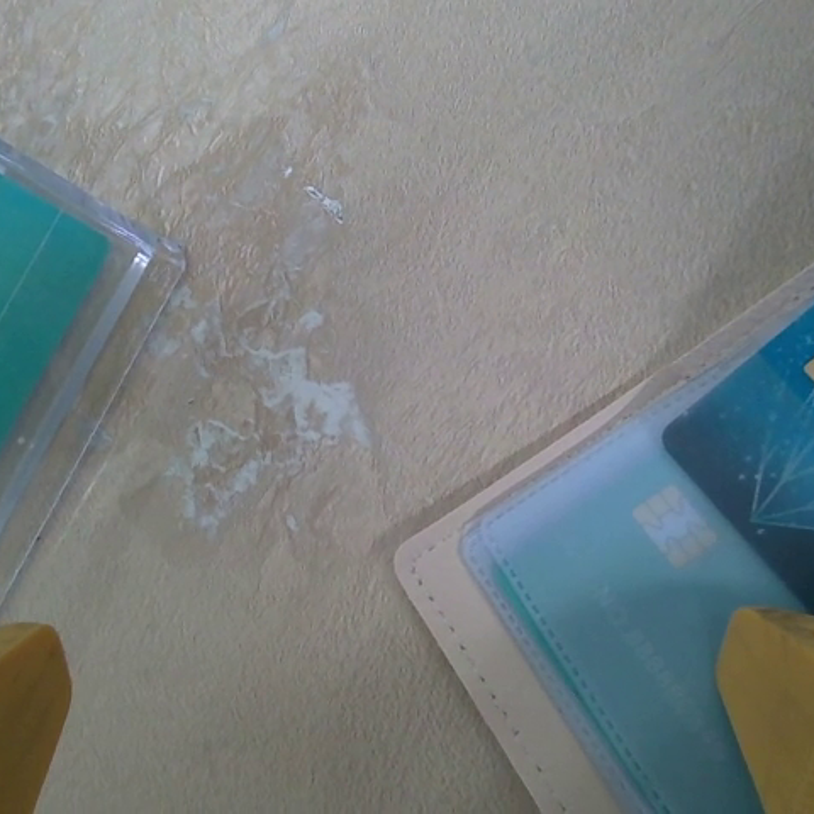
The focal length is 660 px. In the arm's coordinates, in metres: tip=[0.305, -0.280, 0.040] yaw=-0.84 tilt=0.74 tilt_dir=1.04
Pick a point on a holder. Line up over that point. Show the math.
Holder: at (440, 594)
Going straight down, the gripper lands at: (421, 630)
Offset right in the image ~ 0.003 m
Offset up in the image ~ 0.007 m
Image right, in the arm's axes = (cos(yaw), sin(yaw)) = (cos(-0.84), sin(-0.84)) = (0.667, -0.745)
Image up, in the arm's axes = (-sin(yaw), cos(yaw)) = (0.745, 0.667)
Move = offset right * image right + offset up * image up = 0.003 * (0.667, -0.745) + 0.007 * (0.745, 0.667) = (0.007, 0.002) m
Target = tip + move = (0.305, -0.280) + (0.007, 0.002) = (0.312, -0.278) m
Distance to move = sqrt(0.007**2 + 0.002**2) = 0.007 m
Lined up before moving (within 0.02 m)? 0.007 < 0.02, so yes
